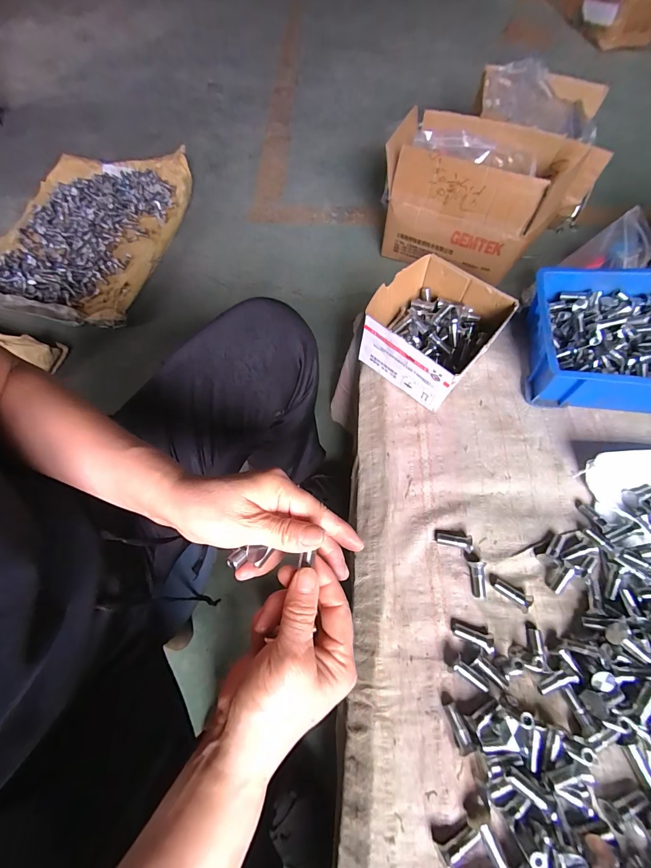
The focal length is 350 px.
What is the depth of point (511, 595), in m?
0.337
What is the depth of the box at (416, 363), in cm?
45.1
